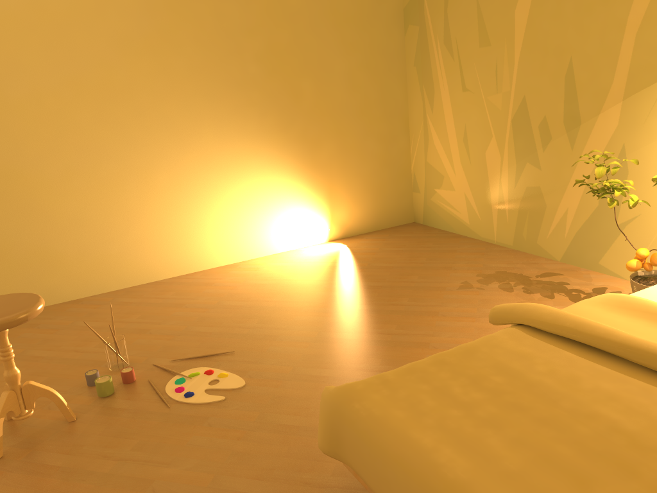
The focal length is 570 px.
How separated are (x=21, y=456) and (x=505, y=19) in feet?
11.9

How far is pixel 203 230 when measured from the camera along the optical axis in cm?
425

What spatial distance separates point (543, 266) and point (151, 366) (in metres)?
2.50

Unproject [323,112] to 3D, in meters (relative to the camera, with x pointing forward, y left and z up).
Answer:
(4.52, 0.04, 1.07)

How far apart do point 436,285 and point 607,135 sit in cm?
131

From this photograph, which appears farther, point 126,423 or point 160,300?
point 160,300

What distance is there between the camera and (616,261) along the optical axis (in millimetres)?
3389

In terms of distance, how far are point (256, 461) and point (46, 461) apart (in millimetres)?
816

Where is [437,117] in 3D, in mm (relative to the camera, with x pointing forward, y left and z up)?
(4565, -878, 1032)

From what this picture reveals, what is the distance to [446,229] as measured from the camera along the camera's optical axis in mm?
4759

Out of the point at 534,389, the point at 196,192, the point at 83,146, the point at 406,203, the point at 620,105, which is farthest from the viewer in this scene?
the point at 406,203

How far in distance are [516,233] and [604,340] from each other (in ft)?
8.21

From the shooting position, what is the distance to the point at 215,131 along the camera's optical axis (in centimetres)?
415

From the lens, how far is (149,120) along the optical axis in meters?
3.92

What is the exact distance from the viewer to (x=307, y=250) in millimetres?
4591

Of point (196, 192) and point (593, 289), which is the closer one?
point (593, 289)

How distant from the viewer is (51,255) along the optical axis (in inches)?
149

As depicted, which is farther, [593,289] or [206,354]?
[593,289]

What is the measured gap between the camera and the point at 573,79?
11.1ft

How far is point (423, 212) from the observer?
5004mm

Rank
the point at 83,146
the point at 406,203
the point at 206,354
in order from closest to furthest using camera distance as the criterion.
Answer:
the point at 206,354 < the point at 83,146 < the point at 406,203

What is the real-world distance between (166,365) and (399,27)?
3.34 meters

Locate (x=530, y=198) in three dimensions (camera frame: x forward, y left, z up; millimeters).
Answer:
(3874, -1378, 330)
